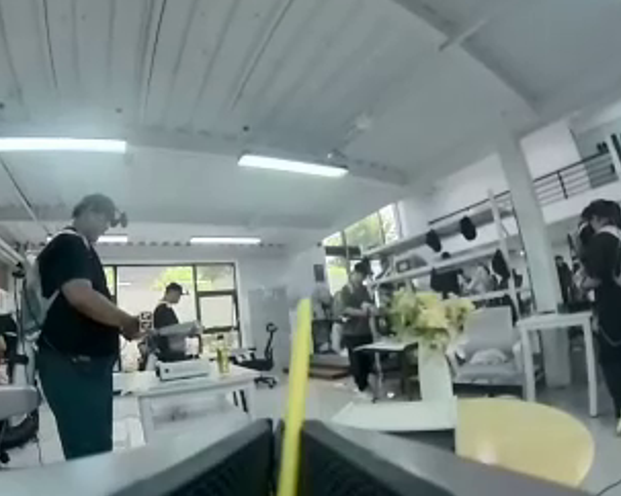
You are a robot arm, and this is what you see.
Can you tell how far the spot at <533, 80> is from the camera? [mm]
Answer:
roughly 2643 mm
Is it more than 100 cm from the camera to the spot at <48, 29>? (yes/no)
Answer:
yes
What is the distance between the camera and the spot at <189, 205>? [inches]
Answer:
roughly 179.7 in
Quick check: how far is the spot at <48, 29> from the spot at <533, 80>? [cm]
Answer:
roughly 421.5 cm
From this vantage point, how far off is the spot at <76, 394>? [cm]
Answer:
roughly 110.9 cm
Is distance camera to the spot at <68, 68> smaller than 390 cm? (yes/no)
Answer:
yes
